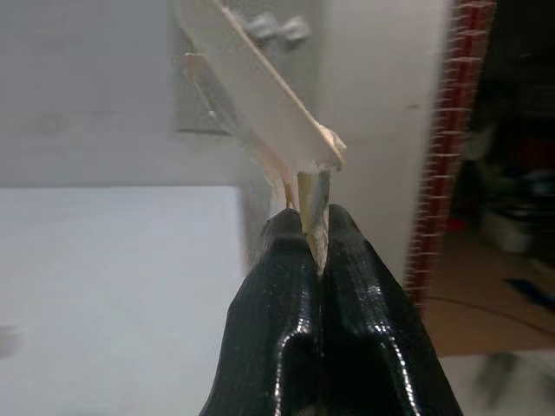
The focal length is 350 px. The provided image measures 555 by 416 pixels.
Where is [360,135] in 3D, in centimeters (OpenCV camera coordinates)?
(20.2, -16.0, 80.0)

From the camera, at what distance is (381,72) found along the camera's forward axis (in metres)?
0.77

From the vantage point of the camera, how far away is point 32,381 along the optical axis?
263 millimetres

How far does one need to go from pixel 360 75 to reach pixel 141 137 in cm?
51.4

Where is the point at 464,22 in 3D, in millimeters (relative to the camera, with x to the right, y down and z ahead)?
(414, -393, 742)

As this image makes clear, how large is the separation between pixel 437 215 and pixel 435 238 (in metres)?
0.06

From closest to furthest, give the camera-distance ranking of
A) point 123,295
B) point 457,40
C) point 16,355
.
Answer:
point 16,355
point 123,295
point 457,40

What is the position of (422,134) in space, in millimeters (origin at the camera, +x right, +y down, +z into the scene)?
(352, -166, 813)

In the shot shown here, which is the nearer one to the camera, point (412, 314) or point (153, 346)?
point (412, 314)

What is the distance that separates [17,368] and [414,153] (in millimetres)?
806

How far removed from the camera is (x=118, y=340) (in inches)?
12.05

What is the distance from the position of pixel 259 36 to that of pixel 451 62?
42.8 centimetres

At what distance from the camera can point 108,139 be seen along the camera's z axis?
81.6cm

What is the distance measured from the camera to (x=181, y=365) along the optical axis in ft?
0.92

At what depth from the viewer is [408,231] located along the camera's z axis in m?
0.88

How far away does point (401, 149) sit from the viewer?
32.21 inches

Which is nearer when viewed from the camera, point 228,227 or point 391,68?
point 228,227

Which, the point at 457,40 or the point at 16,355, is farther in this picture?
the point at 457,40

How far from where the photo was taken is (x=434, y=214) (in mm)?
836

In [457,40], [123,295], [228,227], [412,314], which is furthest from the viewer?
[457,40]

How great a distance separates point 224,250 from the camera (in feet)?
1.58

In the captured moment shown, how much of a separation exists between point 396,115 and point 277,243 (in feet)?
2.66

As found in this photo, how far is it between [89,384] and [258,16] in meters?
0.65
